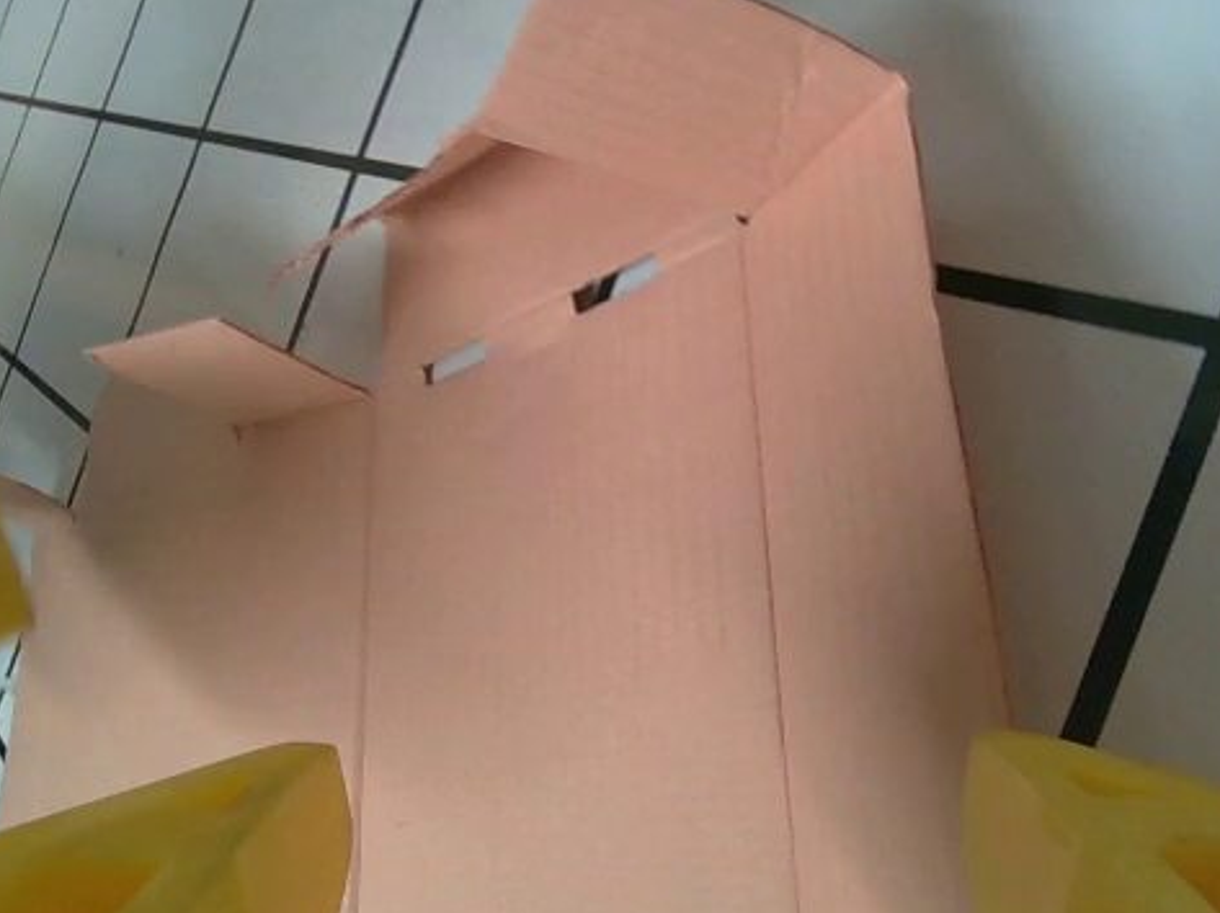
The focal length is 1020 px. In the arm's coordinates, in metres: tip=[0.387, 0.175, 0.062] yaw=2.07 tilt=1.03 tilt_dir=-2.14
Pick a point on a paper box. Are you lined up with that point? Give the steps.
Paper box: pixel (620, 599)
Going straight down, the gripper lands at: (873, 796)
Error right in the picture ≈ -0.042 m
Error up in the picture ≈ 0.030 m
Picture right, in the arm's axes = (cos(yaw), sin(yaw)) = (cos(2.07), sin(2.07)) = (-0.479, 0.878)
Picture up, in the arm's axes = (-sin(yaw), cos(yaw)) = (-0.878, -0.479)
Move = error right · picture right + error up · picture up = -0.042 · (-0.479, 0.878) + 0.030 · (-0.878, -0.479) = (-0.006, -0.051) m
New position = tip + move = (0.387, 0.175) + (-0.006, -0.051) = (0.381, 0.124) m
Distance to move = √((-0.006)² + (-0.051)²) = 0.051 m
Lined up (within 0.02 m)? 0.051 ≥ 0.02, so no
